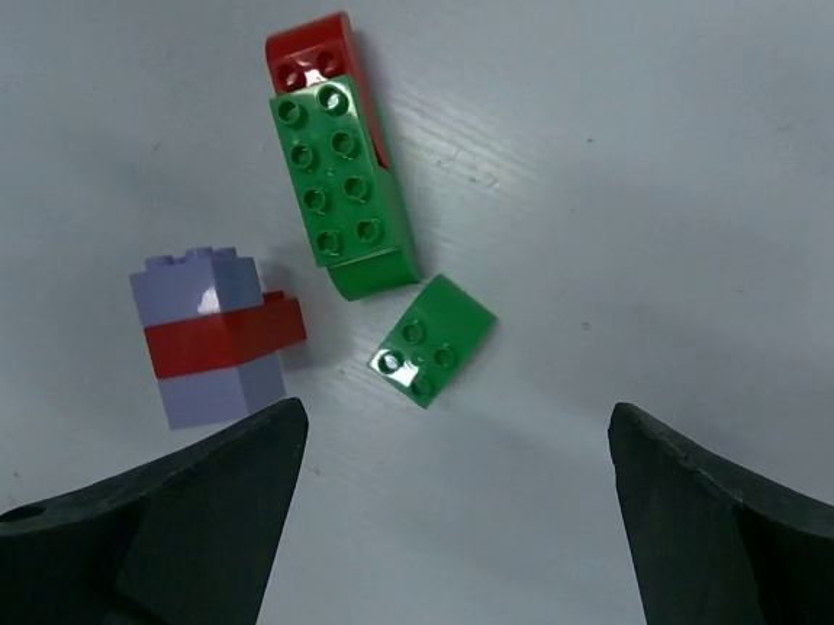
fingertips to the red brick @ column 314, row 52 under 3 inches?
no
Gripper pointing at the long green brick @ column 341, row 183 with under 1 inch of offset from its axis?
no
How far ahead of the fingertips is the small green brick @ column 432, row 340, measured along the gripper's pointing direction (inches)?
2.7 inches
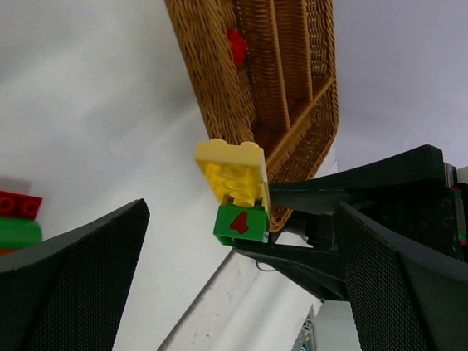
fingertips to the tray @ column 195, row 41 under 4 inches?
no
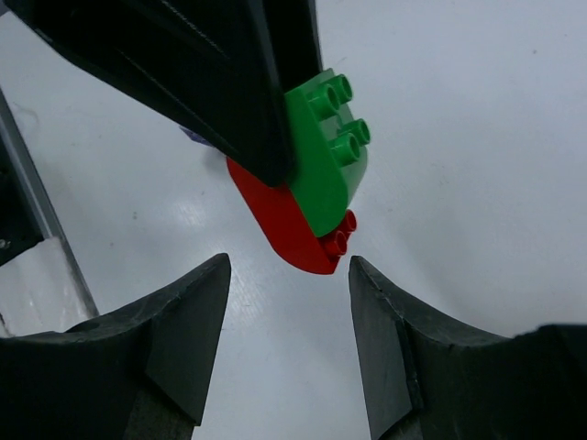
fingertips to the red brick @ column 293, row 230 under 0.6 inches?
no
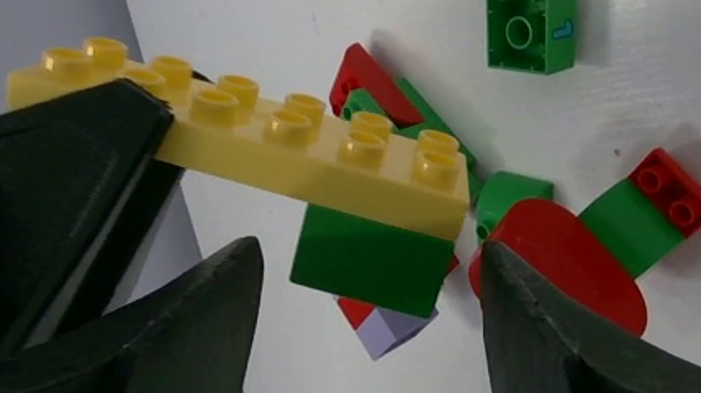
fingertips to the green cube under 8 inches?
yes
